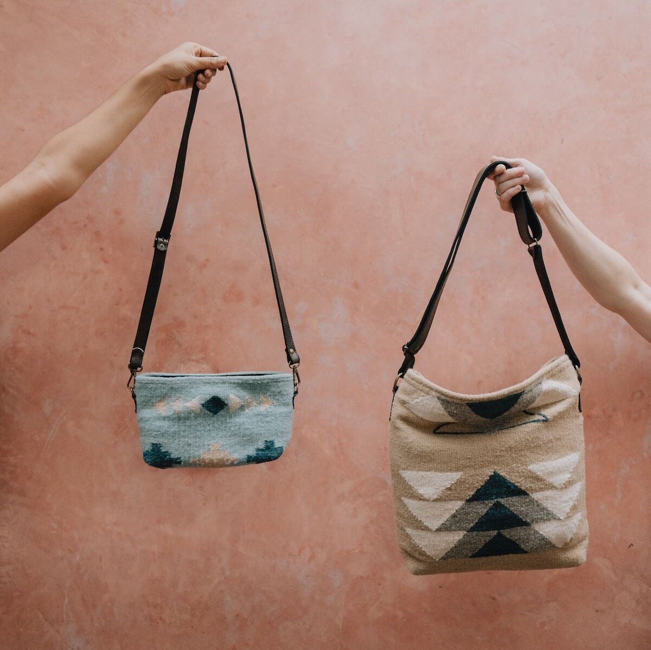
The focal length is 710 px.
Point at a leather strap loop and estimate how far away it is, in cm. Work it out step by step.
Pixel: (168, 232)
Edges: (139, 370), (228, 63)
Apparent size = √((228 - 139)² + (370 - 63)²) = 320 px
Actual size ≈ 49.3 cm
Depth = focal length × actual size / apparent size = 710 × 49.3 / 320 = 109.4 cm
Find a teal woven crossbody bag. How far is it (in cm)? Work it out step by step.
Pixel: (211, 399)
Edges: (192, 90), (215, 464)
Apparent size = √((215 - 192)² + (464 - 90)²) = 375 px
Actual size ≈ 56.0 cm
Depth = focal length × actual size / apparent size = 710 × 56.0 / 375 = 106.0 cm
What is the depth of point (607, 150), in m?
1.239
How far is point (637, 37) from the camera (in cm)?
123.5
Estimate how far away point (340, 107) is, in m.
1.213
